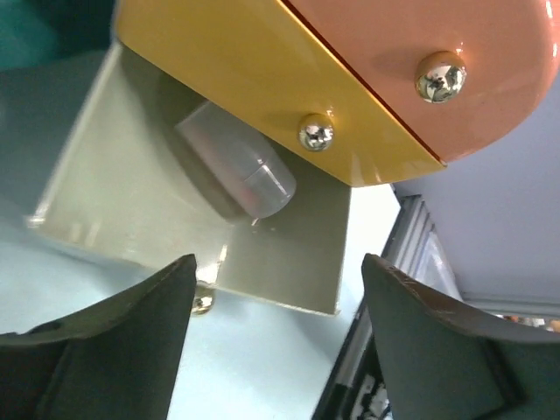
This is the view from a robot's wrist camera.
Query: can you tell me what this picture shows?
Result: a close-up from above of a gripper's two dark fingers near a small set of drawers with shiny round knobs, where an open drawer has a greyish translucent object inside.
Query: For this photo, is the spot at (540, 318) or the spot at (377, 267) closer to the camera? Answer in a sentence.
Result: The spot at (377, 267) is closer to the camera.
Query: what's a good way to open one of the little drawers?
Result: pull gently on its round knob
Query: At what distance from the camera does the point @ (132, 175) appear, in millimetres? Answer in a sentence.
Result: The point @ (132, 175) sits about 253 mm away.
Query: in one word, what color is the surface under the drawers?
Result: white
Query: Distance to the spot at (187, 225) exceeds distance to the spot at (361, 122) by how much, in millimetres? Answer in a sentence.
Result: I'd say 86 mm.
